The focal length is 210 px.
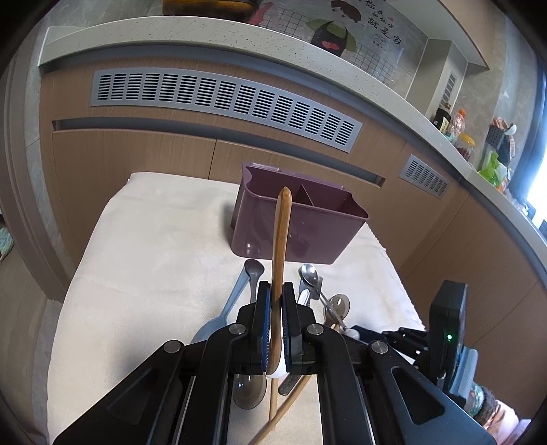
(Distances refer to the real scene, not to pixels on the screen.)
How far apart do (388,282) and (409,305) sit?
6.5cm

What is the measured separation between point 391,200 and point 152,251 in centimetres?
62.0

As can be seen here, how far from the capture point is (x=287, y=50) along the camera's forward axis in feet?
0.863

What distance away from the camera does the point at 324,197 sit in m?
0.338

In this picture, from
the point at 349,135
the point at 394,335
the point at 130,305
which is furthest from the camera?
the point at 349,135

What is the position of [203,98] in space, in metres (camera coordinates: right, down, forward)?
(-0.130, -0.246, 0.316)

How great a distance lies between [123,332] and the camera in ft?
0.516

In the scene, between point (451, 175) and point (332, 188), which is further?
point (451, 175)

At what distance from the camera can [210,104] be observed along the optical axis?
32.8 cm

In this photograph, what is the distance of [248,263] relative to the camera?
28.8 cm

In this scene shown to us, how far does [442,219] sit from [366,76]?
0.666 meters

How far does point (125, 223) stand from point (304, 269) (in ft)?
0.942

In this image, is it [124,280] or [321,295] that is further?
[321,295]

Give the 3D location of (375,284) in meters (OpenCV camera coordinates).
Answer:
(0.179, 0.095, 0.335)

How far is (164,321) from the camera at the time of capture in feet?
0.613

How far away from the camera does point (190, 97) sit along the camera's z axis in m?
0.308

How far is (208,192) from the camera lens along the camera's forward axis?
38.7 centimetres

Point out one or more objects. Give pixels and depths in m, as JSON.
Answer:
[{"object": "purple holder", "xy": [301, 232], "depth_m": 0.280}, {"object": "cloth-covered bench", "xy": [143, 273], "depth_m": 0.218}, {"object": "wooden spoon", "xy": [280, 239], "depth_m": 0.103}]
